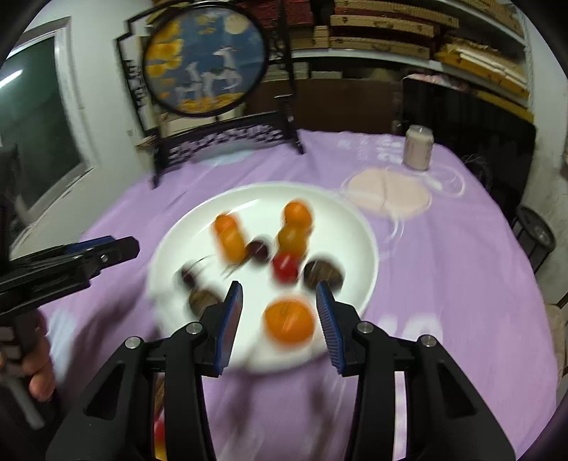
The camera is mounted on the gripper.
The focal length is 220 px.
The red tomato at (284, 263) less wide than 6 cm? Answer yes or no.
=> Yes
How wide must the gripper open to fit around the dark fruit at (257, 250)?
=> 2.5 cm
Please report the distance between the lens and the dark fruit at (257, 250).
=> 23.6 cm
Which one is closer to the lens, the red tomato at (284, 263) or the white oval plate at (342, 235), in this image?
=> The red tomato
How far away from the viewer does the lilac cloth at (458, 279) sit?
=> 19.2 cm
